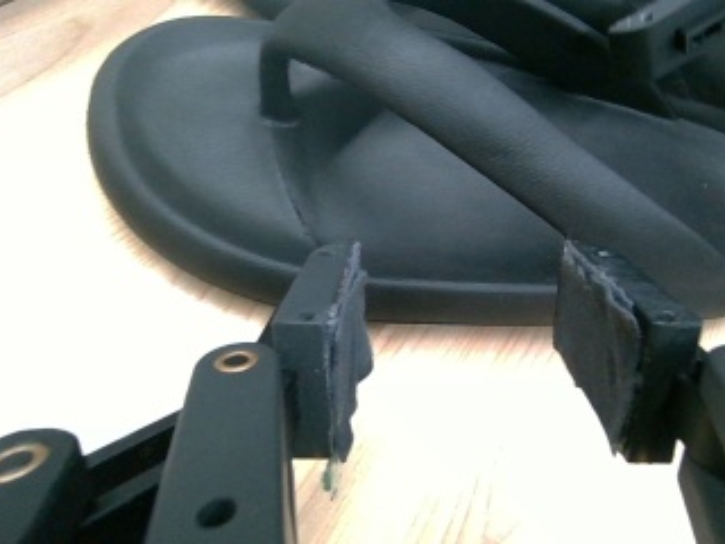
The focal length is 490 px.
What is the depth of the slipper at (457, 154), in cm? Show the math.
True size ≈ 7.9 cm
Endpoints: (430, 321), (473, 61)
Apparent size = √((473 - 430)² + (321 - 61)²) = 264 px
Distance = focal length × true size / apparent size = 490 × 7.9 / 264 = 14.7 cm
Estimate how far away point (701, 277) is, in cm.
16.4
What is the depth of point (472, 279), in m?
0.161
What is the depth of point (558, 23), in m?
0.203
